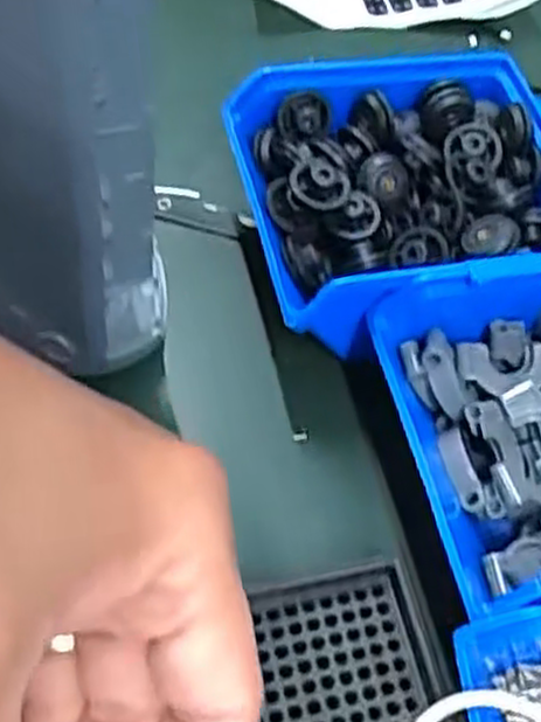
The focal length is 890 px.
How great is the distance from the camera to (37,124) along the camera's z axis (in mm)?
240

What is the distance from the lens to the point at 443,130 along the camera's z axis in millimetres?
367

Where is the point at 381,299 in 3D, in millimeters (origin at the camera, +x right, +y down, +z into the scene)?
(40, -22, 312)

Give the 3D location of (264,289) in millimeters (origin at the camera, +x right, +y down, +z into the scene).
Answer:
(-2, -31, 378)

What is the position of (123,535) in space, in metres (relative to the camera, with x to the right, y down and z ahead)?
(-0.028, 0.034, 0.179)

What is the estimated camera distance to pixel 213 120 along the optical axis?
41.2cm

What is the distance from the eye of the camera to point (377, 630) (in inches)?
11.42

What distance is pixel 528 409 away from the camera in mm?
316

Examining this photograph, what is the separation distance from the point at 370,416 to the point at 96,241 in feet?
0.54

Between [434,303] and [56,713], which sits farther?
[434,303]

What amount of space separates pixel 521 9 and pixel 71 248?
34.7 cm

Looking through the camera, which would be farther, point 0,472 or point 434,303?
point 434,303

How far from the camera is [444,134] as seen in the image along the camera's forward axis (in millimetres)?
368

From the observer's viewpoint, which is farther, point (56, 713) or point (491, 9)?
point (491, 9)

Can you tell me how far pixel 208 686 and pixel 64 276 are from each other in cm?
15.2

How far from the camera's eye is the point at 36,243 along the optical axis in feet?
0.94

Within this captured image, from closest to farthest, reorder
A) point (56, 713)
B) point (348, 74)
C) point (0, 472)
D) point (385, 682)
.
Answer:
point (0, 472) < point (56, 713) < point (385, 682) < point (348, 74)

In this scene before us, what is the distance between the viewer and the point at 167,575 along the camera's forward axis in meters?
0.19

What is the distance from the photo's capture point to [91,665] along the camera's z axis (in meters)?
0.21

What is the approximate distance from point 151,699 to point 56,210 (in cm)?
14.3

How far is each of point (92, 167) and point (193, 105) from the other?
0.533 feet

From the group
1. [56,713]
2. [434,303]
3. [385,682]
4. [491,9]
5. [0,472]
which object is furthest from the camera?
[491,9]

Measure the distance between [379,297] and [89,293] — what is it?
0.10 meters
